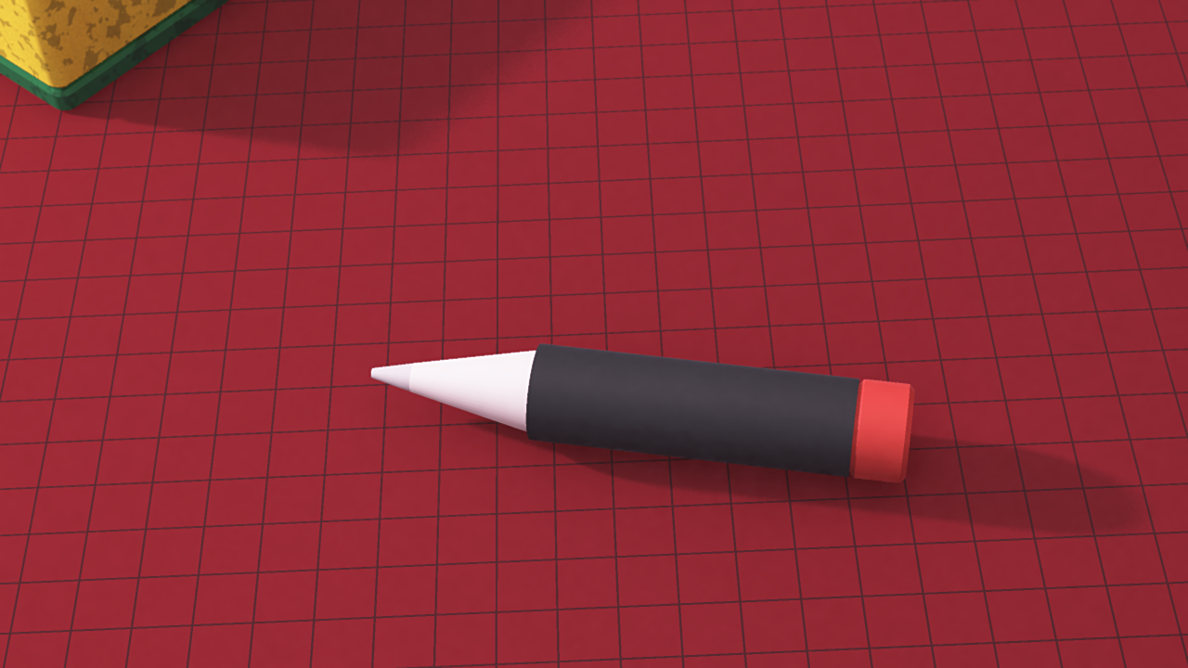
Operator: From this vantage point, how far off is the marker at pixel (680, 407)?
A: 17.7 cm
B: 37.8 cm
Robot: B
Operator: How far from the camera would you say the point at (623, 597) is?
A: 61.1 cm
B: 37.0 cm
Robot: B
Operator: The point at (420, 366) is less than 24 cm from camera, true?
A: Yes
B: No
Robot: B
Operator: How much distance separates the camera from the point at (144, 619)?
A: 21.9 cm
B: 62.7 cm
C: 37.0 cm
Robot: C
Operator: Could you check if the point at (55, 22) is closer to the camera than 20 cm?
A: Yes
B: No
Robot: B
